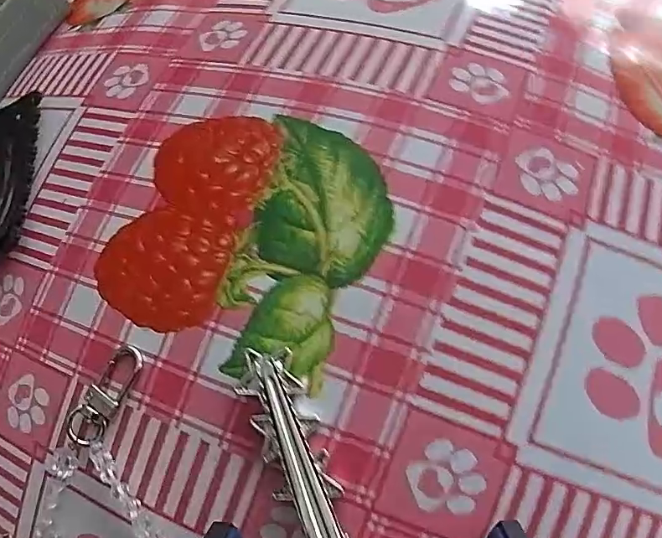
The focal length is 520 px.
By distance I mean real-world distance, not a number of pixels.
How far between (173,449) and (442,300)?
0.083 m

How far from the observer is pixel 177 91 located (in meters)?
0.180

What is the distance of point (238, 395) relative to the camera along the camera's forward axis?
0.132 metres

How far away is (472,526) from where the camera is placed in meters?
0.112

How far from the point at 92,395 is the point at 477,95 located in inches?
5.95

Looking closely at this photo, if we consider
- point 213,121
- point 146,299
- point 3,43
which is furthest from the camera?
point 3,43

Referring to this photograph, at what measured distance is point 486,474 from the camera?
116 millimetres

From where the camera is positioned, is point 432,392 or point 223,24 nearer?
point 432,392

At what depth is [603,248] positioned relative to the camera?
0.442ft

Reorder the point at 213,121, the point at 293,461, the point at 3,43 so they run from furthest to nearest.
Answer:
the point at 3,43 → the point at 213,121 → the point at 293,461

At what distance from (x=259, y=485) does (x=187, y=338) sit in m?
0.046

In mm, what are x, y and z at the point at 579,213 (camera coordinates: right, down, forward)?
(72, -20, 140)

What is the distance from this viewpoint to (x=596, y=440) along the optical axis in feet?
0.377

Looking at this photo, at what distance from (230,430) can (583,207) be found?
12.0cm

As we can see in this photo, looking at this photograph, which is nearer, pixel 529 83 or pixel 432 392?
pixel 432 392

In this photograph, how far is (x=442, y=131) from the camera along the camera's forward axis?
0.512 ft

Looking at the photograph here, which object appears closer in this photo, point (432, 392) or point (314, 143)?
point (432, 392)

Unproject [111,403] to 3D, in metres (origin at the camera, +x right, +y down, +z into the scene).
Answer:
(-0.064, 0.036, 0.136)

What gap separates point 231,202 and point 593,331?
0.111 metres

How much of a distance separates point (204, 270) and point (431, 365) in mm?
70

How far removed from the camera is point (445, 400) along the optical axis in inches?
4.93

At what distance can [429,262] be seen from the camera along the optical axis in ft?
0.458

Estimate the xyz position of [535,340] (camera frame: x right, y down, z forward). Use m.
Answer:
(0.054, 0.017, 0.128)
